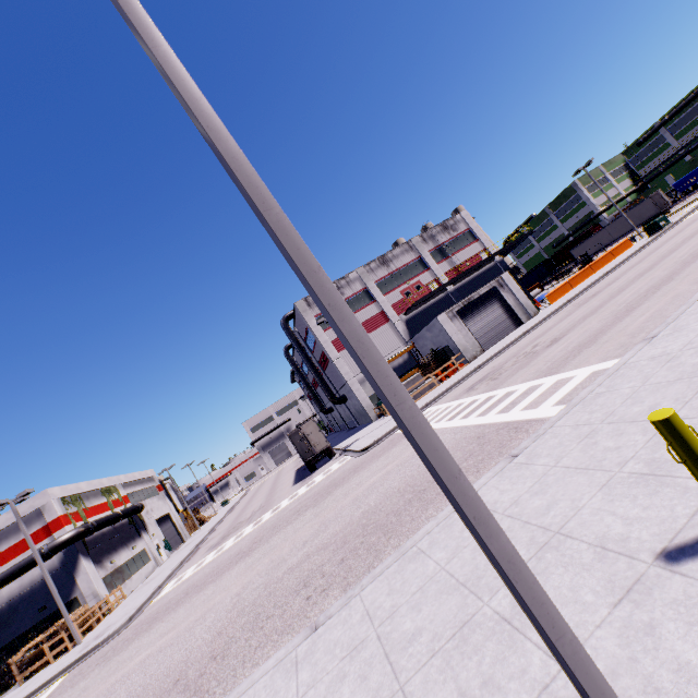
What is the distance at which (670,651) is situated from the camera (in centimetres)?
262

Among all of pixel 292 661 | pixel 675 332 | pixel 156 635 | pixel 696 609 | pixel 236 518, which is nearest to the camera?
pixel 696 609

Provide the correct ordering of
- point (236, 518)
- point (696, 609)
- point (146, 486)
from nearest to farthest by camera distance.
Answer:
point (696, 609) → point (236, 518) → point (146, 486)

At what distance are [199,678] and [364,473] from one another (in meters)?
9.87

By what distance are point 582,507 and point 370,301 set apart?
3505cm

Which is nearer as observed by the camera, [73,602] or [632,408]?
[632,408]

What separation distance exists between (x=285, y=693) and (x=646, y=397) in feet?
24.8

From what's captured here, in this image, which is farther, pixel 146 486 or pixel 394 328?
pixel 146 486

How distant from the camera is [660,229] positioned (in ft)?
106

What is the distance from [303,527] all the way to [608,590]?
12.9m

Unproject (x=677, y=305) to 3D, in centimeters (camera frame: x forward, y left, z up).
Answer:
(1073, -1011, 133)

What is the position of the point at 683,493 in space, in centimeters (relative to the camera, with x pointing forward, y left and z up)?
(387, -370, -160)

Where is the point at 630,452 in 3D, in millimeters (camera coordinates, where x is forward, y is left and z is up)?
(5109, -4127, -1509)

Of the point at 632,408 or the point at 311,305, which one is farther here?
the point at 311,305

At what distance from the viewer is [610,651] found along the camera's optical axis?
2873 mm

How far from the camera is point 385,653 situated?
4.45m

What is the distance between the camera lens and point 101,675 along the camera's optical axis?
41.9ft

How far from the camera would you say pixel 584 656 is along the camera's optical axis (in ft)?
8.07

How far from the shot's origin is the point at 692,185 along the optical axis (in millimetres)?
62875

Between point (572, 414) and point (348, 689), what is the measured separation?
6445 mm

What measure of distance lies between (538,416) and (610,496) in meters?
5.31

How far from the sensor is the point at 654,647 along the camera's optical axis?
8.89ft

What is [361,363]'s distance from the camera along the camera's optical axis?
9.14ft
